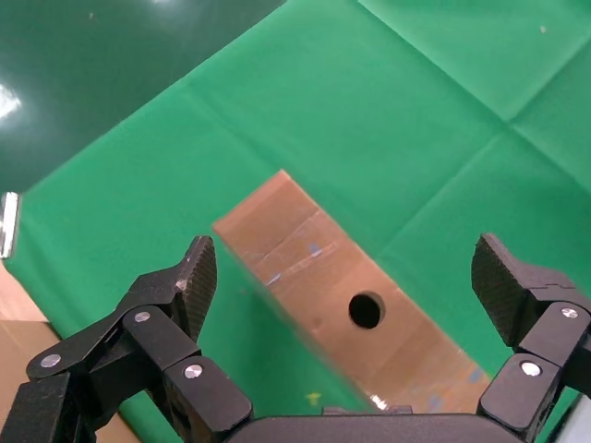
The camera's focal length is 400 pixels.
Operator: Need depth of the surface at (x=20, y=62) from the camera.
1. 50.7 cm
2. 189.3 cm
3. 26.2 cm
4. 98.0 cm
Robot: 1
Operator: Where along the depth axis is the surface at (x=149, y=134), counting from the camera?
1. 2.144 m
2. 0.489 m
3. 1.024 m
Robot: 2
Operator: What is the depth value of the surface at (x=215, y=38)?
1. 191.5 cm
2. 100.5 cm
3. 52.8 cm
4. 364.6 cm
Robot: 3
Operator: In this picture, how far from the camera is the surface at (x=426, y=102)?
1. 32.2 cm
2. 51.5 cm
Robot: 2
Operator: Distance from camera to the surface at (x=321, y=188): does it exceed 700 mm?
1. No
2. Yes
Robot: 1
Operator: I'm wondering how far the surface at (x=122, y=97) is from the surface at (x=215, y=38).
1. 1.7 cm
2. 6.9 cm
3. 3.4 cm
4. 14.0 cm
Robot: 4
